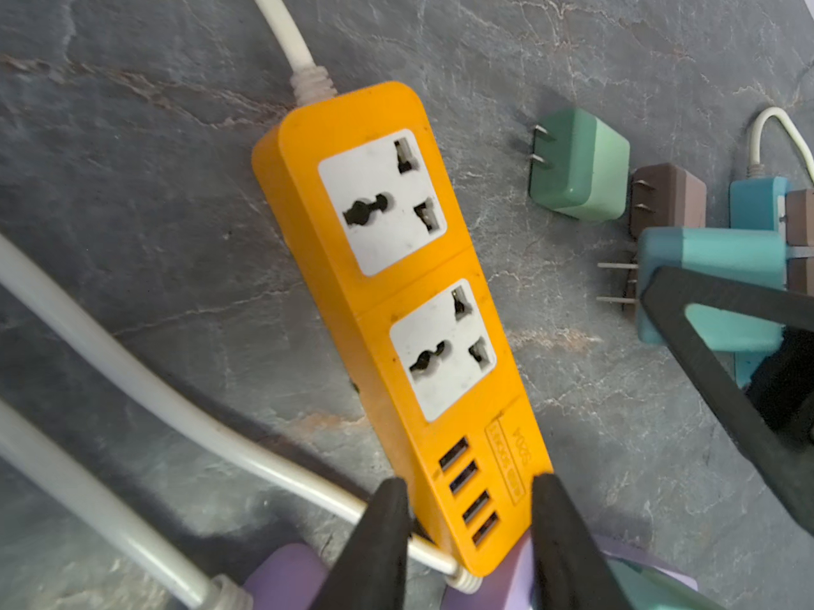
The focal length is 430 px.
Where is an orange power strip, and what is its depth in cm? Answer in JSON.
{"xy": [349, 170], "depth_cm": 12.5}
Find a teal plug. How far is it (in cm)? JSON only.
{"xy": [579, 159], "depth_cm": 19.5}
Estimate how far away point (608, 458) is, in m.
0.248
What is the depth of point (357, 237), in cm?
12.6
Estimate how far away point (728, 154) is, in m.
0.353
